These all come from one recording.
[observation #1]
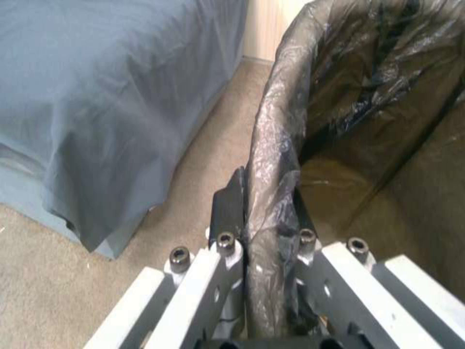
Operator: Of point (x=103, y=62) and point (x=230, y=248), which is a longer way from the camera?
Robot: Point (x=103, y=62).
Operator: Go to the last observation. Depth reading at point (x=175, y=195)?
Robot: 59 centimetres.
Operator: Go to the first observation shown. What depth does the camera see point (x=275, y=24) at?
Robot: 91 centimetres.
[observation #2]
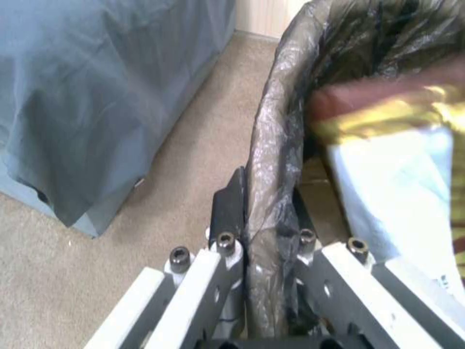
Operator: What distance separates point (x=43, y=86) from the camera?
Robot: 25 centimetres.
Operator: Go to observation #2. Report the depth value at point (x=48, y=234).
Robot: 46 centimetres.
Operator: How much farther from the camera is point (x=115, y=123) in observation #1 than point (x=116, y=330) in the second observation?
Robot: 25 centimetres.
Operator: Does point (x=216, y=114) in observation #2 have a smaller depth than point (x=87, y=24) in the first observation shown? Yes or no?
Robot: No.
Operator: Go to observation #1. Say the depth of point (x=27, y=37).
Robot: 33 centimetres.
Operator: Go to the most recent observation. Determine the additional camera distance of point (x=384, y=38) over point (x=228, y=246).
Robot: 5 centimetres.
